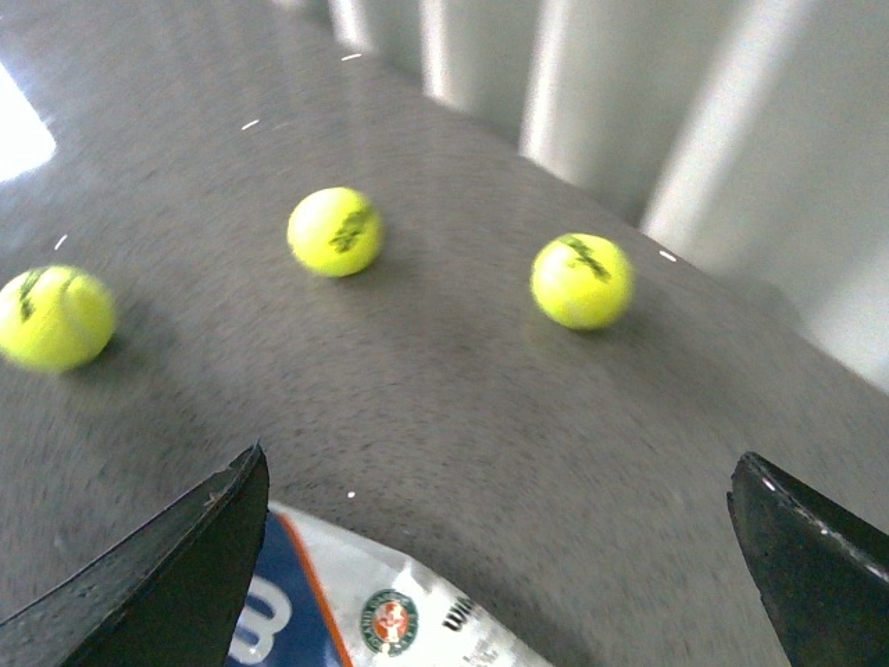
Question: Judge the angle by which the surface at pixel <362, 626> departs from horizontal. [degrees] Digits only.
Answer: 8

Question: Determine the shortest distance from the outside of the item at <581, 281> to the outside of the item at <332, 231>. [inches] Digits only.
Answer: 4.8

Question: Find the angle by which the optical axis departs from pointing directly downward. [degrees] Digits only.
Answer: 35

